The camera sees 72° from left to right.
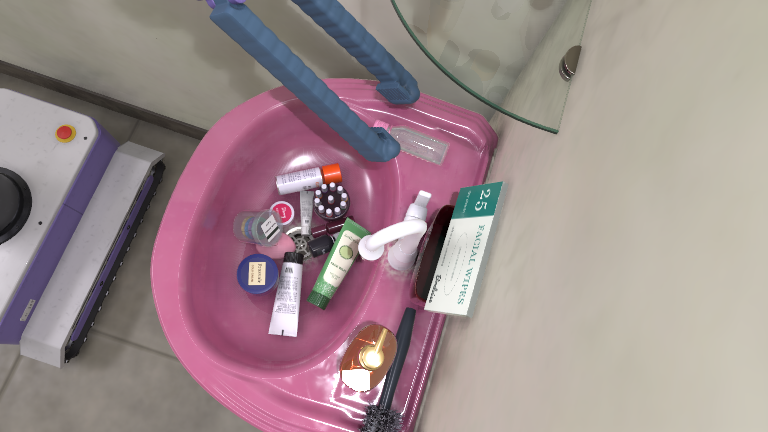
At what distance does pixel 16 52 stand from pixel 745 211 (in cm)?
166.2

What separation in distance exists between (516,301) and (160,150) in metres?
1.370

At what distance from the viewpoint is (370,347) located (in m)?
0.504

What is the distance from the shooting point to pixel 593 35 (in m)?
0.456

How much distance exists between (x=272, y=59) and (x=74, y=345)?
3.919ft

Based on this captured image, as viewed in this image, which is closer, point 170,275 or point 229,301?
point 170,275

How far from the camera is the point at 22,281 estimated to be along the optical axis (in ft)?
3.905

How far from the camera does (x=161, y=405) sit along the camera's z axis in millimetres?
1355

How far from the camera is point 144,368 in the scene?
1375 mm

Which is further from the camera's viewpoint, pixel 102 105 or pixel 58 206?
pixel 102 105

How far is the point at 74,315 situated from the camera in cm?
127.1

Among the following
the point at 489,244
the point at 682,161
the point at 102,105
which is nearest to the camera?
the point at 682,161

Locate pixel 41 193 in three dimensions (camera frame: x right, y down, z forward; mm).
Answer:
(-803, -53, 1233)

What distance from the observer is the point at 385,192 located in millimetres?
801

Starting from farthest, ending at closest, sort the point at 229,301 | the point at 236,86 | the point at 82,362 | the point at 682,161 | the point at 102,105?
1. the point at 102,105
2. the point at 82,362
3. the point at 236,86
4. the point at 229,301
5. the point at 682,161

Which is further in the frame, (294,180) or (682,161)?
(294,180)

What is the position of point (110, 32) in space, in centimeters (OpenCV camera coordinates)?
(-56.3, -37.8, 108.4)

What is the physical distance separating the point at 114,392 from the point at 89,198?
0.502 meters

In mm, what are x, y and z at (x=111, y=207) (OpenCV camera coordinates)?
(-697, -22, 1346)

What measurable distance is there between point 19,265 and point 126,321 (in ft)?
1.002

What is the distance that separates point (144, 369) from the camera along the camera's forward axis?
137.4 centimetres

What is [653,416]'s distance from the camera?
199mm

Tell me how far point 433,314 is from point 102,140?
1.036m
